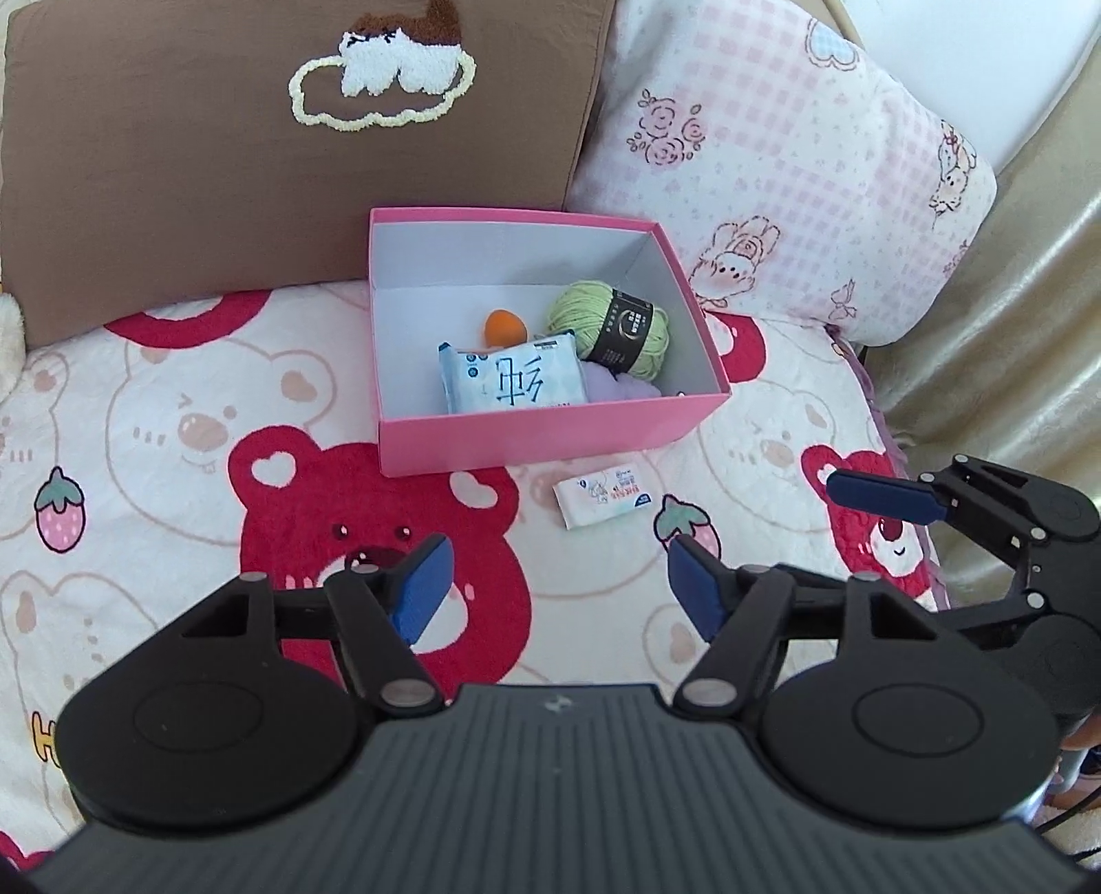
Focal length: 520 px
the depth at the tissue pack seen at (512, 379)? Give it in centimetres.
Maybe 41.8 cm.

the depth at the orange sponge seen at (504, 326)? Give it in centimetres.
Maybe 47.0 cm.

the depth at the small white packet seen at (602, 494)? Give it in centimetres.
Maybe 44.1 cm.

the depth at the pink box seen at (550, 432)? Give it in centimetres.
Maybe 39.3 cm.

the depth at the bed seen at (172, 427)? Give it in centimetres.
Maybe 35.8 cm.

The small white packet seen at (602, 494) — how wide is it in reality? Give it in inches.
roughly 1.7 in

